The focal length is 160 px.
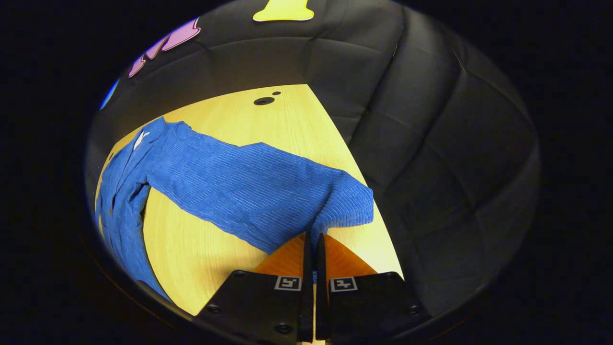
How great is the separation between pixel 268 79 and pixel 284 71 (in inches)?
2.36

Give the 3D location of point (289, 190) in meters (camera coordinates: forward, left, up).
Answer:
(0.166, 0.021, -0.017)

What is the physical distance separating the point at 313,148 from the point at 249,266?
7.23 inches

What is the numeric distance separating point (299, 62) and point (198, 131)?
0.357 meters

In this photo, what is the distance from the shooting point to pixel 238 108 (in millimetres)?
304

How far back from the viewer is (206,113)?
301mm

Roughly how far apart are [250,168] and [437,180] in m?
0.545

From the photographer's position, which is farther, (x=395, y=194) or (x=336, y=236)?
(x=395, y=194)

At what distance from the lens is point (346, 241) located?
0.138 m

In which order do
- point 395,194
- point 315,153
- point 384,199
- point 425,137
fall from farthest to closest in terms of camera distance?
point 384,199 → point 395,194 → point 425,137 → point 315,153

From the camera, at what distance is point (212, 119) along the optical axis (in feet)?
0.917

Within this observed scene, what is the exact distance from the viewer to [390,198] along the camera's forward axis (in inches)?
26.07

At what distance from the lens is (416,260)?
48.6 cm

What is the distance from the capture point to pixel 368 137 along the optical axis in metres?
0.588

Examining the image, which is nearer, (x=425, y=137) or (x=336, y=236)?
(x=336, y=236)

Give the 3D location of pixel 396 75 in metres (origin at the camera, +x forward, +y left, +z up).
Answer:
(0.325, -0.280, 0.368)

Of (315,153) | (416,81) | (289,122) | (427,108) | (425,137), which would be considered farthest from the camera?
(425,137)

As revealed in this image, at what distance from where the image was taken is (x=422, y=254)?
0.462 meters

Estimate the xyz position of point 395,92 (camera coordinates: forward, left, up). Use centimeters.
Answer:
(37.4, -28.6, 31.4)

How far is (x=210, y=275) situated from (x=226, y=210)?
0.087 metres

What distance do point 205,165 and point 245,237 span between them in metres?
0.130

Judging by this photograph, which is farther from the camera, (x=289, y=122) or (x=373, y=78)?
(x=373, y=78)

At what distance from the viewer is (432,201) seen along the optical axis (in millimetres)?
414
